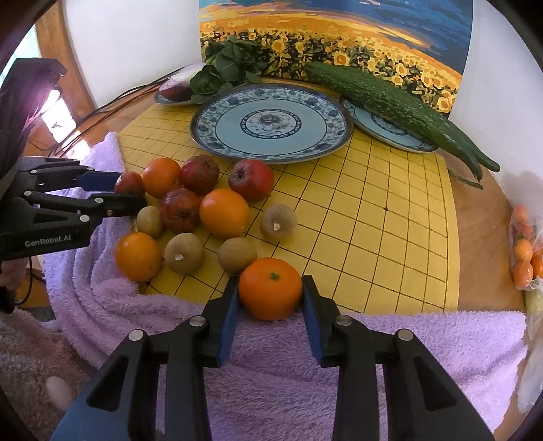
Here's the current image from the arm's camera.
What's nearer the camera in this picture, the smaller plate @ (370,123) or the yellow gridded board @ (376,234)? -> the yellow gridded board
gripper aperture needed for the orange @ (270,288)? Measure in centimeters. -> 3 cm
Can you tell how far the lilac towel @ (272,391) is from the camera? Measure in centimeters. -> 8 cm
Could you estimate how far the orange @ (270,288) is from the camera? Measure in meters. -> 0.10 m
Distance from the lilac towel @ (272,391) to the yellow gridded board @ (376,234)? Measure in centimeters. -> 13 cm
